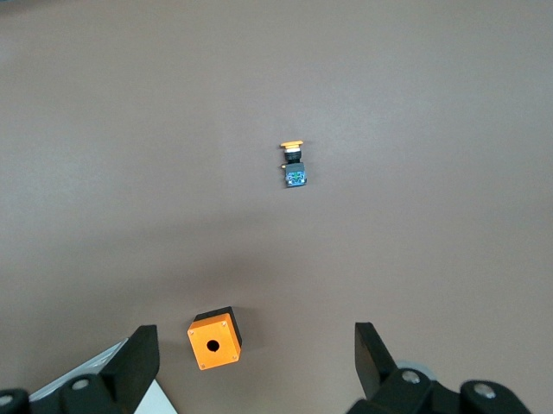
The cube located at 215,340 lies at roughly 58.1 centimeters from the camera.
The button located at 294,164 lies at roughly 57.2 centimeters from the camera.
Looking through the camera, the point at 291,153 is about 57.9 centimeters away.
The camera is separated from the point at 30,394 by 66.9 centimeters.
